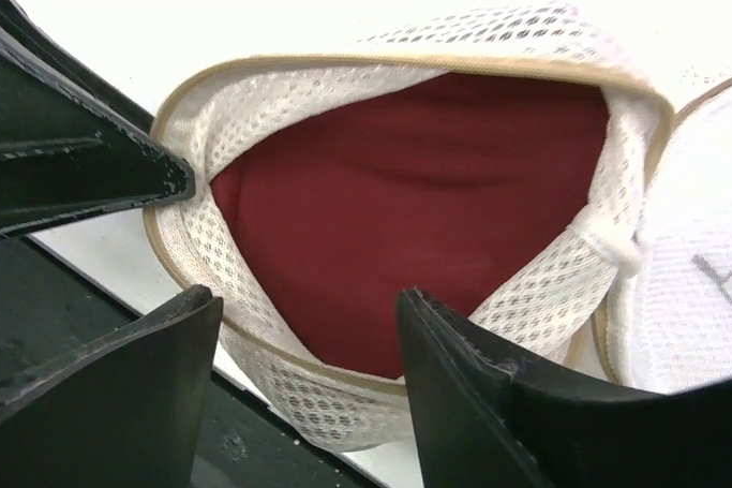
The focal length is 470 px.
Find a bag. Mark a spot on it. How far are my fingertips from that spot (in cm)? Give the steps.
Where the fingertips would meet: pixel (305, 296), depth ≈ 14.9 cm
Bag: pixel (370, 205), depth ≈ 19.0 cm
Forward = object depth - fingertip depth = 19.0 - 14.9 = 4.1 cm
Right of the fingertips ≈ 2.6 cm
Down from the fingertips ≈ -3.2 cm
Distance = √(forward² + right² + down²) = √(4.1² + 2.6² + (-3.2)²) = 5.8 cm
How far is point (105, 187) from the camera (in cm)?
15.8
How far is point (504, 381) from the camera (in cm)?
7.2
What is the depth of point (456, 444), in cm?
9.1
